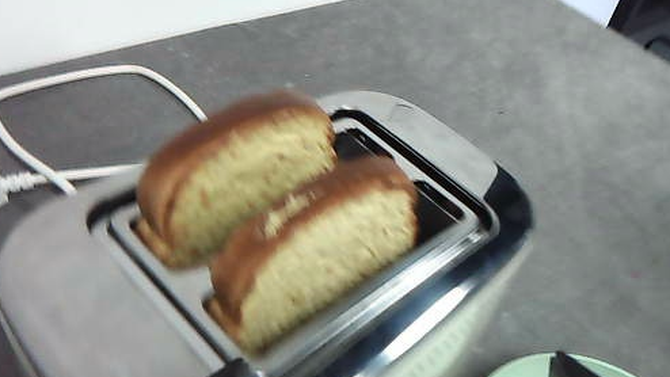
the bread @ (x=318, y=252) size along longest axis ... 10.2 cm
depth of the bread @ (x=318, y=252) ... 25.7 cm
